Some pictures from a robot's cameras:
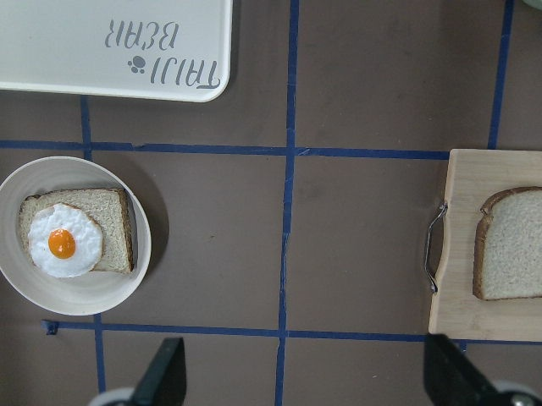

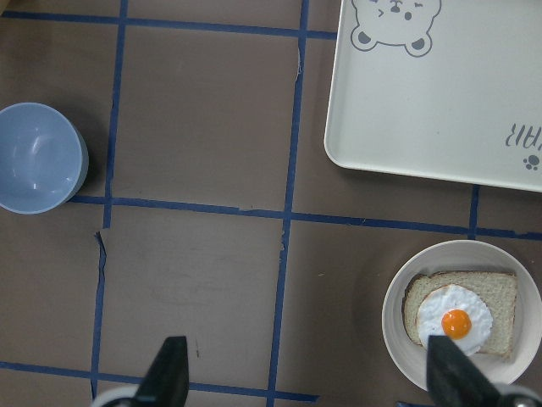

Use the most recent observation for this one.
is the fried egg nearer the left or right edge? Right
